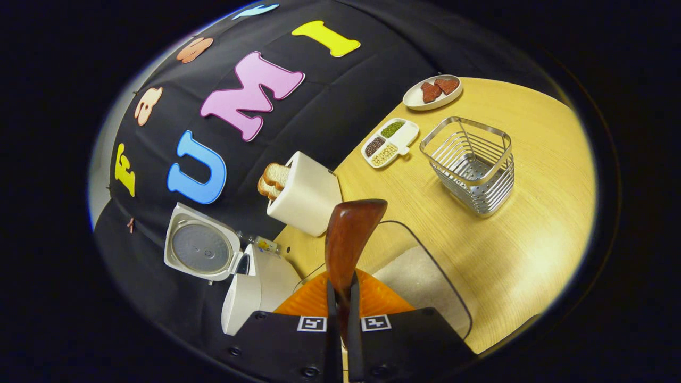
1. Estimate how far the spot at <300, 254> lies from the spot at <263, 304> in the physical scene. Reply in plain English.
From the spot at <263, 304> to the spot at <300, 254> it is 296 millimetres.
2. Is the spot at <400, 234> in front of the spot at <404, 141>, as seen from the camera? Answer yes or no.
Yes.
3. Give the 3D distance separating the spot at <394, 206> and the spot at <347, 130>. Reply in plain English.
Measured point to point, the spot at <394, 206> and the spot at <347, 130> are 441 millimetres apart.
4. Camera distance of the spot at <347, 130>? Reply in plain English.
By my estimate, the spot at <347, 130> is 619 millimetres from the camera.
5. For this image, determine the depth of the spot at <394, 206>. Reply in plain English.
The camera sees the spot at <394, 206> at a depth of 313 millimetres.
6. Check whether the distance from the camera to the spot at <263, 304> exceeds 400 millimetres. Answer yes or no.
No.
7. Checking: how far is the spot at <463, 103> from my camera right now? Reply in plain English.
The spot at <463, 103> is at a depth of 272 millimetres.
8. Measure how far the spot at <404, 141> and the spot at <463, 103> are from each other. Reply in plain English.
From the spot at <404, 141> to the spot at <463, 103> it is 204 millimetres.
